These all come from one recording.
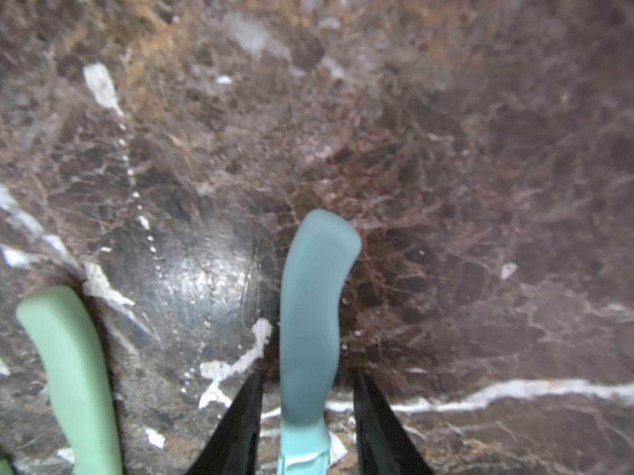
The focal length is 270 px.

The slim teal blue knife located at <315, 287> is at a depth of 0.07 metres.
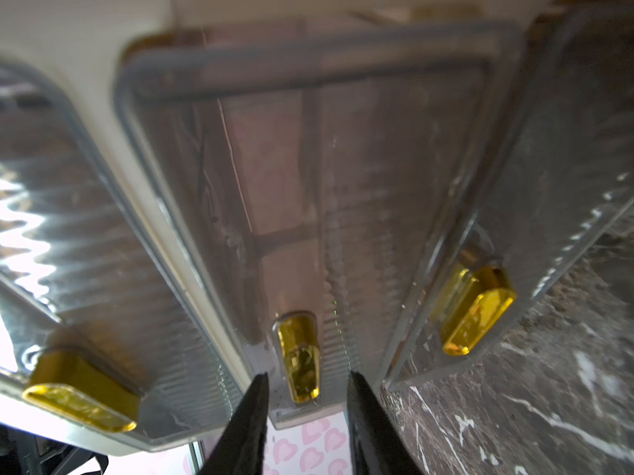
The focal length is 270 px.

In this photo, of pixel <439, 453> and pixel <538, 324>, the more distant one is pixel <439, 453>.
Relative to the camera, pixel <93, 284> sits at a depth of 0.07 metres.
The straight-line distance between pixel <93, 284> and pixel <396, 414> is 0.45 metres.
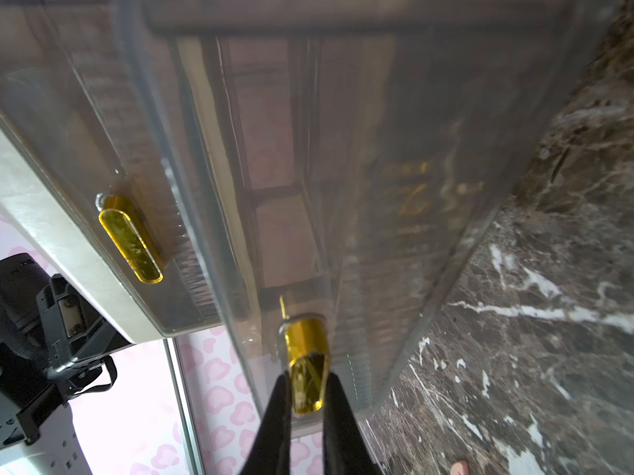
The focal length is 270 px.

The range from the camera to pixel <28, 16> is 0.07 metres.
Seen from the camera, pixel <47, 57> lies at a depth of 0.08 metres.
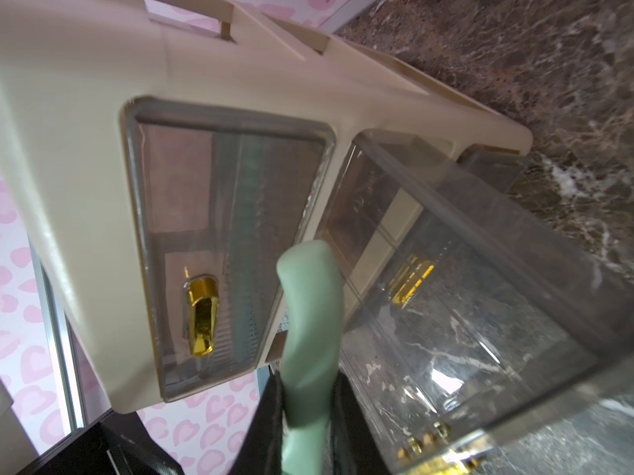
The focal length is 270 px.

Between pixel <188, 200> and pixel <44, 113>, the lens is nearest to pixel <44, 113>.
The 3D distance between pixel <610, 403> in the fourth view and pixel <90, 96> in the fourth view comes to 0.28 metres.
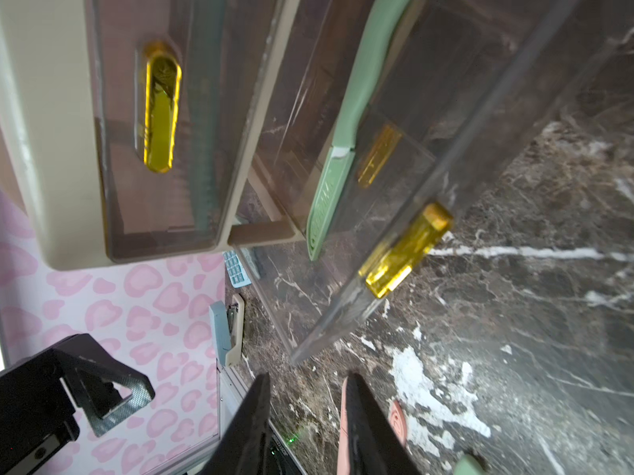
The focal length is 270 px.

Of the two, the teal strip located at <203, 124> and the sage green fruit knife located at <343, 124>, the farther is the sage green fruit knife.
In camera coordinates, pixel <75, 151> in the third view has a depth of 0.10 metres.
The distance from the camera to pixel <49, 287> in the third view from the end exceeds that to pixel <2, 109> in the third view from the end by 0.11 metres.
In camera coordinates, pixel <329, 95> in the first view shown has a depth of 0.07 metres.
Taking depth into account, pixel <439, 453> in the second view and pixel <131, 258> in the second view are 0.36 metres apart.
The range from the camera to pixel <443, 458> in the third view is 0.28 metres.
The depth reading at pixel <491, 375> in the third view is 0.20 metres.
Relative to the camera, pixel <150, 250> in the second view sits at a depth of 0.06 metres.
